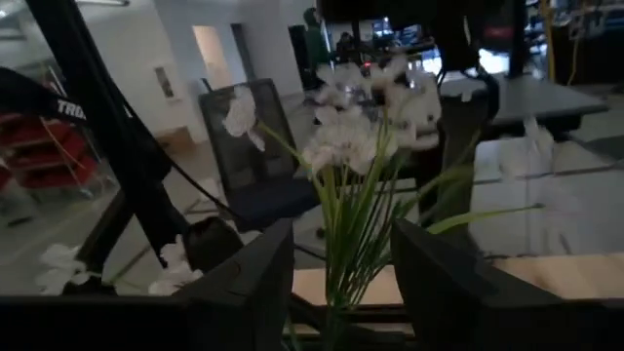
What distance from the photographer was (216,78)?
14.628ft

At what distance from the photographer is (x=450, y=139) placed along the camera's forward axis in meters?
0.438

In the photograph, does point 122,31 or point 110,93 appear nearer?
point 110,93

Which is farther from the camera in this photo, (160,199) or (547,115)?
(547,115)

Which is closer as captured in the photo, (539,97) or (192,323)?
(192,323)

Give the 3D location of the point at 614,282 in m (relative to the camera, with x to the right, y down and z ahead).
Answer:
(0.407, 0.145, 0.421)

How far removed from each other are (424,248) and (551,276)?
50.8 cm

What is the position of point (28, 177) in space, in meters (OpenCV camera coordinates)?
(-3.195, 0.026, 3.447)

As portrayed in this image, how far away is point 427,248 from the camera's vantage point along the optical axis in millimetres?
79

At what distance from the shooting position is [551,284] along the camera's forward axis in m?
0.441

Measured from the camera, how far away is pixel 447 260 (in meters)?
0.072

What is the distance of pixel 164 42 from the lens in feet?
13.109

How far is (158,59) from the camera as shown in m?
4.027

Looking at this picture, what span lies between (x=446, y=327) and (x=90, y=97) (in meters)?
0.406

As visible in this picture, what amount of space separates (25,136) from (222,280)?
454.8 cm

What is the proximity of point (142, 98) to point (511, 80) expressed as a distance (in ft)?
14.162

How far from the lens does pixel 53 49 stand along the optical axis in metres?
0.323

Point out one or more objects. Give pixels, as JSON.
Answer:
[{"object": "stems", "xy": [335, 263]}]
